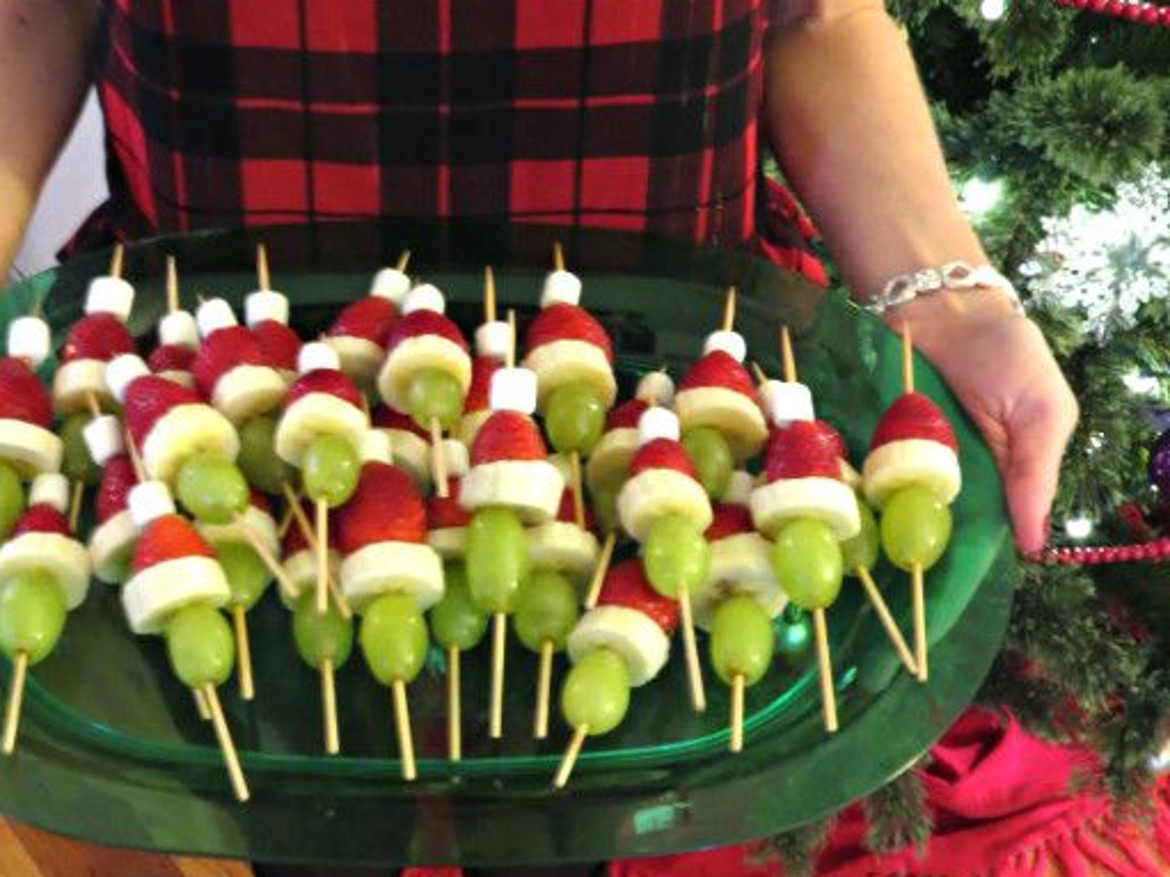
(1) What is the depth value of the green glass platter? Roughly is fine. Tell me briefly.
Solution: Estimated at 104 cm.
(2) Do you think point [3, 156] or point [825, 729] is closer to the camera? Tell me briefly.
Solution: It looks like point [825, 729] is nearer.
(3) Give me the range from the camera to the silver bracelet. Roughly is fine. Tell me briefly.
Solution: About 121 cm from the camera.
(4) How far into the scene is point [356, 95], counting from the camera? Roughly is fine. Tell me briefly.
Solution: Estimated at 119 cm.
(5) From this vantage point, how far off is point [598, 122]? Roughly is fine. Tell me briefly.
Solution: Close to 121 cm.
